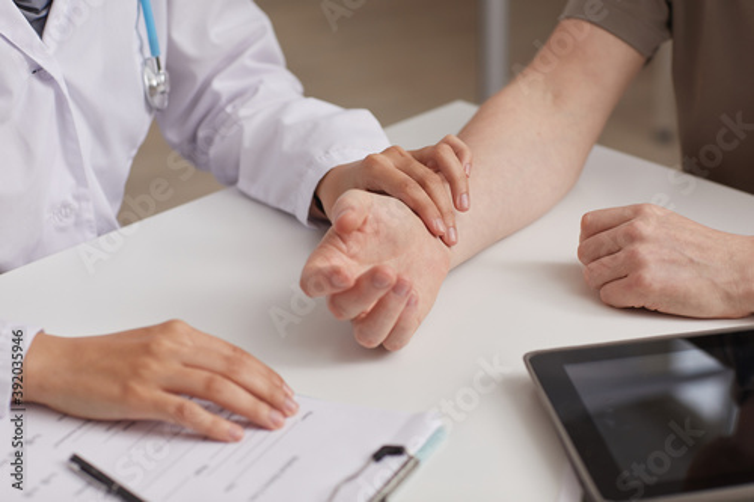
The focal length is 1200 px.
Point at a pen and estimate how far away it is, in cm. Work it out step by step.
Position in the image: (101, 480)
Edge pixels: (68, 459), (145, 501)
Size in pixels = sqrt((145 - 68)^2 + (501 - 459)^2) = 88 px
True size: about 5.2 cm
Distance from the camera = focal length * true size / size in pixels = 1200 * 5.2 / 88 = 70.9 cm
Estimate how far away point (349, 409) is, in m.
0.759
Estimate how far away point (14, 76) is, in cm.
95.3
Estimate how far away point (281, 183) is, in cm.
98.9
